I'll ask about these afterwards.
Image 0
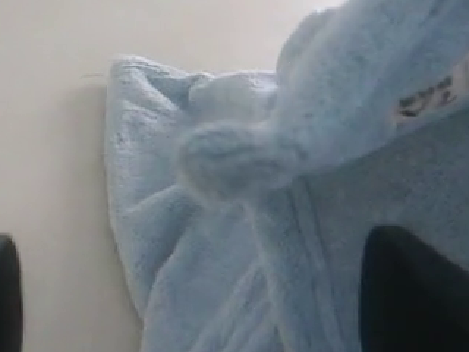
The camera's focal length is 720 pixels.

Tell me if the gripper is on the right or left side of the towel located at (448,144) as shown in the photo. Left.
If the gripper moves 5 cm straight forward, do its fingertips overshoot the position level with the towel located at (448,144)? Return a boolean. False
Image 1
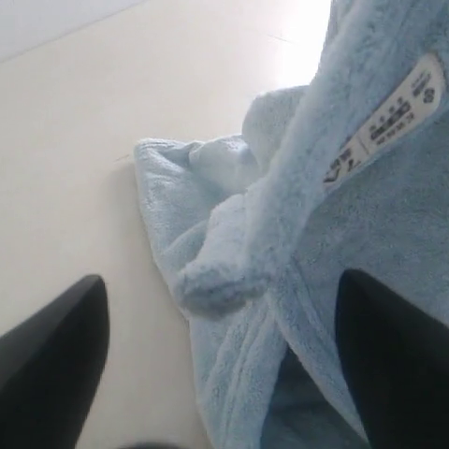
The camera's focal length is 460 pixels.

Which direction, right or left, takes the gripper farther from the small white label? Left.
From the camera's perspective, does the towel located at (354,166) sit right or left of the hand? Right.
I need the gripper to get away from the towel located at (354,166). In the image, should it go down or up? Down.
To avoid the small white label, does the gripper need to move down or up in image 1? Down.
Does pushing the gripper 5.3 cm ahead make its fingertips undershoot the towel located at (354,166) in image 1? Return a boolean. True
